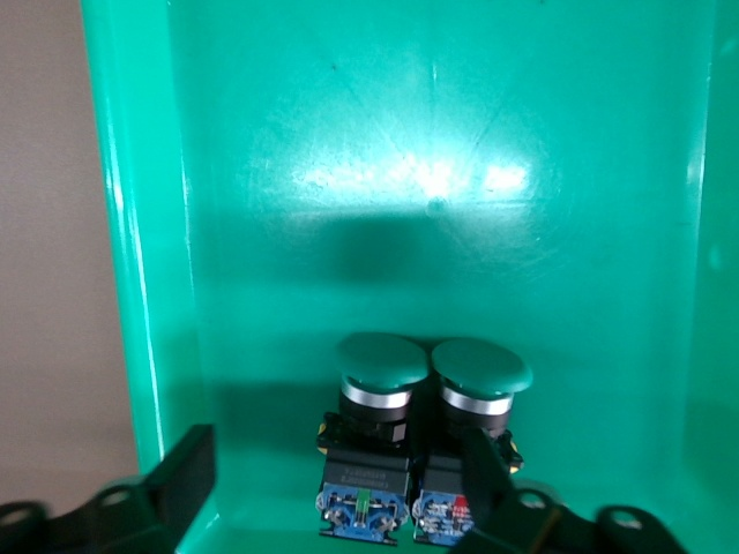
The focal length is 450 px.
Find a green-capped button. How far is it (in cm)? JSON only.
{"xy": [480, 368], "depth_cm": 17.4}
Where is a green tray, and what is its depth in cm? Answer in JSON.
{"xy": [501, 172], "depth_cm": 18.1}
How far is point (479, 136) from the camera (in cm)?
17.9
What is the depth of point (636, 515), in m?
0.097
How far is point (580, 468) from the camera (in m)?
0.196
